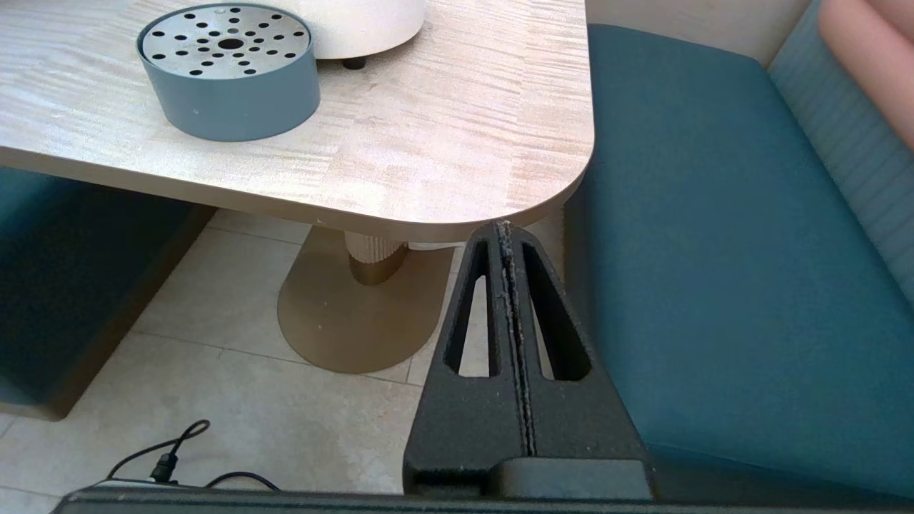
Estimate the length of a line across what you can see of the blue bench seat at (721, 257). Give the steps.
Physical size ≈ 55.5 cm
Edge pixels: (574, 240), (891, 278)
Size in pixels = √((891 − 574)² + (278 − 240)²) = 319 px
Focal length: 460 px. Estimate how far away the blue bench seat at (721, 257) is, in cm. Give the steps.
Distance = focal length × physical size ÷ size in pixels = 460 × 55.5 ÷ 319 = 80.0 cm
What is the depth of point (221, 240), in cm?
117.7
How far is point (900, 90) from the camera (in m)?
0.82
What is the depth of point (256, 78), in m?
0.31
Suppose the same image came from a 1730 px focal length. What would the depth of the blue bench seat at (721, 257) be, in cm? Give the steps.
Distance = focal length × physical size ÷ size in pixels = 1730 × 55.5 ÷ 319 = 301.0 cm
